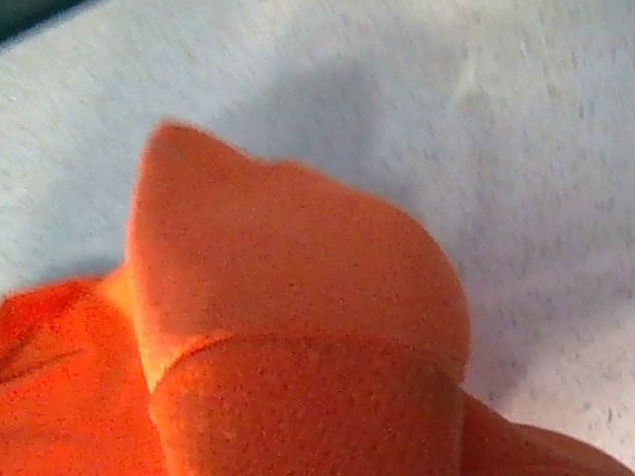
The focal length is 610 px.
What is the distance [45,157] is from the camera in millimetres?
561

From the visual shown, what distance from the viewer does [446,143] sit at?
15.44 inches

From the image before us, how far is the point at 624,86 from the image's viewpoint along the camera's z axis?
1.154 feet

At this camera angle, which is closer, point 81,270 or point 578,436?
point 578,436

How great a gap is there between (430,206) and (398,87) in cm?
9.5

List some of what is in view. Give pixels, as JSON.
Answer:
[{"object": "t-shirt", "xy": [306, 470]}]

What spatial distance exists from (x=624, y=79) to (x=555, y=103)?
0.139 ft

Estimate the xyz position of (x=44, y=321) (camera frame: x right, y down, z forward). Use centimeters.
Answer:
(-20.9, 6.5, 48.8)

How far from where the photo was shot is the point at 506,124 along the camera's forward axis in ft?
1.24

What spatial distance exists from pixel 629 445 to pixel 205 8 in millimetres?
461

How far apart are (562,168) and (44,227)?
415mm

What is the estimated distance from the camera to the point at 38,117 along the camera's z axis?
22.98 inches

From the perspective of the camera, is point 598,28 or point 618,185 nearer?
point 618,185

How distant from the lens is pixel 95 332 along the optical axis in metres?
0.46

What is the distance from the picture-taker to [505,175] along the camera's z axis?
1.203 feet

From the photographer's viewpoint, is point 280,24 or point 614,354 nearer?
point 614,354

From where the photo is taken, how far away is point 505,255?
35.0 centimetres

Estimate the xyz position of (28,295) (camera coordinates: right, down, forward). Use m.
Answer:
(-0.225, 0.046, 0.501)
